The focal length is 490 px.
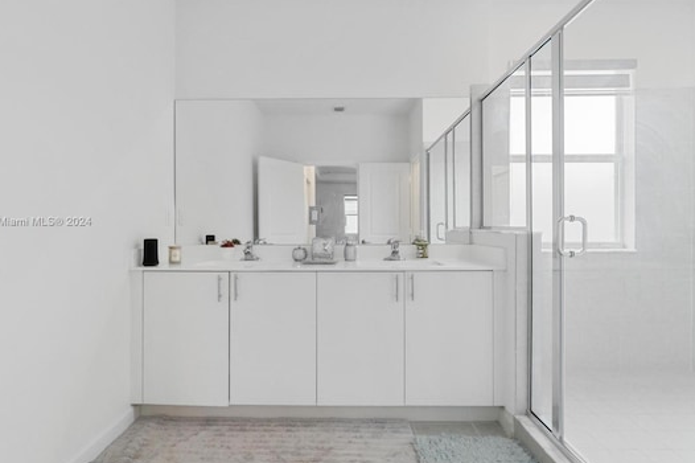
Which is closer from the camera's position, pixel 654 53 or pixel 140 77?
pixel 654 53

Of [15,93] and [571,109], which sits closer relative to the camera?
[15,93]

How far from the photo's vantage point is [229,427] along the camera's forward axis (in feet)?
8.30

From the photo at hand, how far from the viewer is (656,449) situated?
1650 mm

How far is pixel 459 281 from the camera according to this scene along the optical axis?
2.60 metres

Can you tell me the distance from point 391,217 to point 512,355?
1.09 m

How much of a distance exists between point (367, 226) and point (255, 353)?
1061mm

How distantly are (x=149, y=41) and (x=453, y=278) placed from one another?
2.16 metres

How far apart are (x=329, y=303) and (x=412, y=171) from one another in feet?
3.41

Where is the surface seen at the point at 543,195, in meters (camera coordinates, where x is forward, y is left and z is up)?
(2.26, -0.91, 0.17)

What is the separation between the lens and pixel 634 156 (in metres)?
1.68

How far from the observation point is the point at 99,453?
2242 mm

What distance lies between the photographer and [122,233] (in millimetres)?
2469

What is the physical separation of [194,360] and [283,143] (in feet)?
4.63

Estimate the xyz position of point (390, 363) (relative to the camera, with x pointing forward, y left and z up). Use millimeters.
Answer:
(2577, -225, -690)

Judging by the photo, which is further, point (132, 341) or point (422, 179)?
point (422, 179)

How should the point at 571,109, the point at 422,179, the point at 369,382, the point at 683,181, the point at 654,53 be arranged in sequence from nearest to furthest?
the point at 683,181 < the point at 654,53 < the point at 571,109 < the point at 369,382 < the point at 422,179

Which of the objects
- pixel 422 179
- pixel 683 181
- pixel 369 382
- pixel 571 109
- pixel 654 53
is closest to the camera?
pixel 683 181

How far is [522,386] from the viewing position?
97.4 inches

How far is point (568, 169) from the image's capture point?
80.5 inches

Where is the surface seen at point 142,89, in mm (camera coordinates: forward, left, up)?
(2665, 1131, 782)

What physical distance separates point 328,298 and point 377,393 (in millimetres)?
558

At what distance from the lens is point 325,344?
102 inches
